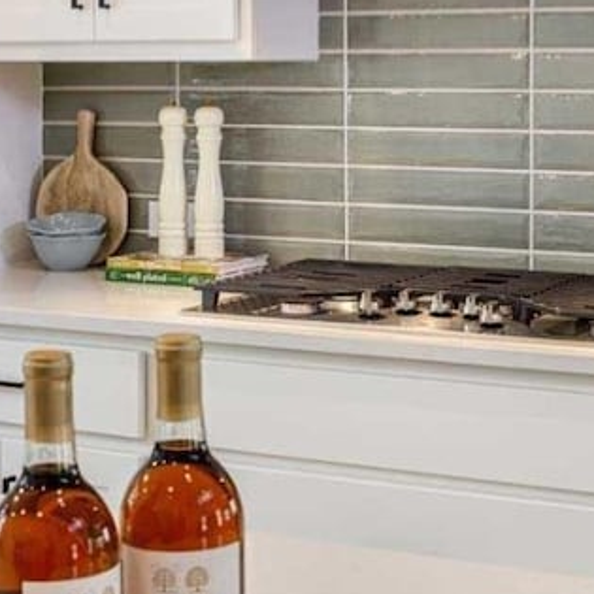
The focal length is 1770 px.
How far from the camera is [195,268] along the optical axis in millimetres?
3378

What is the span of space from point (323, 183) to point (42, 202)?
0.64 meters

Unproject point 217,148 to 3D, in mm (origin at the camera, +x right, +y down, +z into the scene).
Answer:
(-160, -300, 3561)

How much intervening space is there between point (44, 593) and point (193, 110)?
111 inches

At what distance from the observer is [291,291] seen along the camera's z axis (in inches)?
121

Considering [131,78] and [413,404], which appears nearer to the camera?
[413,404]

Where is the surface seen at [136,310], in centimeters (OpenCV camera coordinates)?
(-28, 2, 312)

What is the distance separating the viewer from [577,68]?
3.27 metres

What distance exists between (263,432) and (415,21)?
0.95 metres

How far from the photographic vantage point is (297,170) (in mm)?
3572

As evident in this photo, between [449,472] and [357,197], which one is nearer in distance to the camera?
[449,472]

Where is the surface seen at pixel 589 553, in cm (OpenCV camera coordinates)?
(44, 39, 268)

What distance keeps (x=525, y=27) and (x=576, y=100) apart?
6.7 inches

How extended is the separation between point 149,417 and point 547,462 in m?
0.73

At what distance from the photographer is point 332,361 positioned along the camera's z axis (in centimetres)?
284

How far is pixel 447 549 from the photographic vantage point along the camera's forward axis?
9.12 ft

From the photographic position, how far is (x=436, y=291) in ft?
10.0

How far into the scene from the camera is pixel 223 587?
977 mm

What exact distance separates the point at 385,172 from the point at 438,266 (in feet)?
0.72

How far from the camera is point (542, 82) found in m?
3.31

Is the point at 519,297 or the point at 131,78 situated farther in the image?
the point at 131,78
